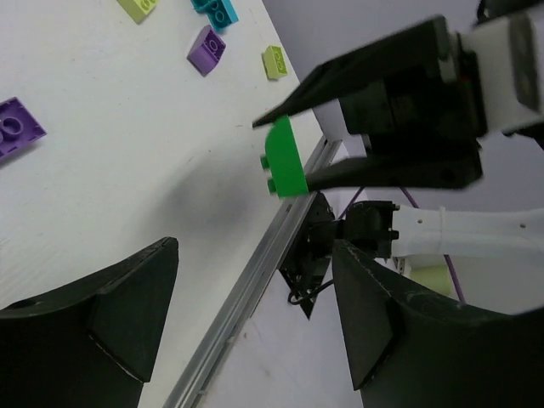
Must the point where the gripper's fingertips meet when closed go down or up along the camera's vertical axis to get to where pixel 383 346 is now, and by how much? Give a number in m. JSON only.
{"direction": "down", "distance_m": 0.018}

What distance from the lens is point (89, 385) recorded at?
0.077 meters

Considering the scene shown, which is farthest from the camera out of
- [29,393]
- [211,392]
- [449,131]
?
[211,392]

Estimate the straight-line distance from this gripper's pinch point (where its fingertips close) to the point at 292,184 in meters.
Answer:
0.064

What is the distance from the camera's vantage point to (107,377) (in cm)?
8.5

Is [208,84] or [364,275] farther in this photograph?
[208,84]

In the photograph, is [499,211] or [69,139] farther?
[499,211]

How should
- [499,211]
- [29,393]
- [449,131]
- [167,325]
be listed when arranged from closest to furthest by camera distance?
[29,393]
[449,131]
[167,325]
[499,211]

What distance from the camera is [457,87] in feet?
0.578

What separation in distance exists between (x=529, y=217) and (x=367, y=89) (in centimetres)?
34.7

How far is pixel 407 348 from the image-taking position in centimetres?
7.0

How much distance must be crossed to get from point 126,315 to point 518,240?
482mm

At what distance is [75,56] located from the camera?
30.2 cm

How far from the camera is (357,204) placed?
510mm

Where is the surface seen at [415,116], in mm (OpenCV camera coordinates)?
(93, -56, 206)

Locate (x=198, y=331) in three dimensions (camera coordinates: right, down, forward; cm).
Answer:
(-7.5, 13.9, 37.1)

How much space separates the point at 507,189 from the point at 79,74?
2.592 feet

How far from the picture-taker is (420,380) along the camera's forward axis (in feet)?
0.216

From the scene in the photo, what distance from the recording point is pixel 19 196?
0.827 feet

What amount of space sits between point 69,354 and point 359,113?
22.8 cm

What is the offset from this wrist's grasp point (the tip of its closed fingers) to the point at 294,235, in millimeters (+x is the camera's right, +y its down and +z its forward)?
(52, 30, 393)

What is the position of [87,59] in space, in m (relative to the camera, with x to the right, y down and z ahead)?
(-0.168, -0.140, 0.311)

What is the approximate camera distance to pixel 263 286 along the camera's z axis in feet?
1.537

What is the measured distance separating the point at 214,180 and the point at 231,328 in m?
0.186

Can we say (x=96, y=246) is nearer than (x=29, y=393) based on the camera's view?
No

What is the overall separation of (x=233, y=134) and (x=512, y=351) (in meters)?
0.445

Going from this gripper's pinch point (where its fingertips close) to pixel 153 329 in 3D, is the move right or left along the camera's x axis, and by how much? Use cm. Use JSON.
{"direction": "left", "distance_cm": 3.5}
